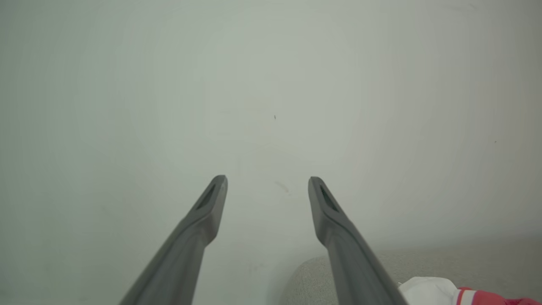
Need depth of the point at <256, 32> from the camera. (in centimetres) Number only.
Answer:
41.0
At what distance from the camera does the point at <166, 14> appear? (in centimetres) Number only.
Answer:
39.6
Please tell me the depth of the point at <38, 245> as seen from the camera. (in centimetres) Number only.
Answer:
50.9
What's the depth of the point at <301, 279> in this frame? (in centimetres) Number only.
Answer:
35.7
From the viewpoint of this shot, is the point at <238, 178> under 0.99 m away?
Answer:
yep
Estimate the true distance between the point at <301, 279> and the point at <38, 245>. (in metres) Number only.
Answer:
0.678
